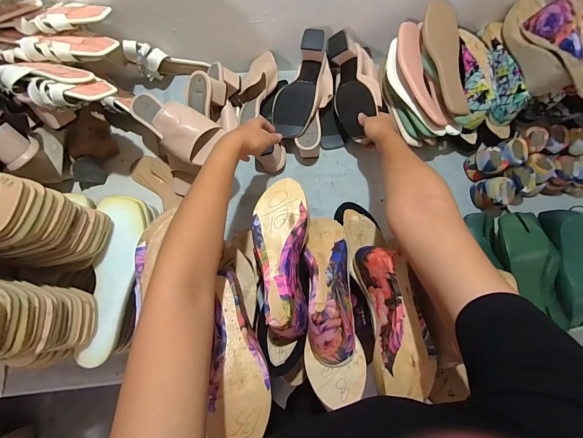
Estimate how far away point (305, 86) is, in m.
0.610
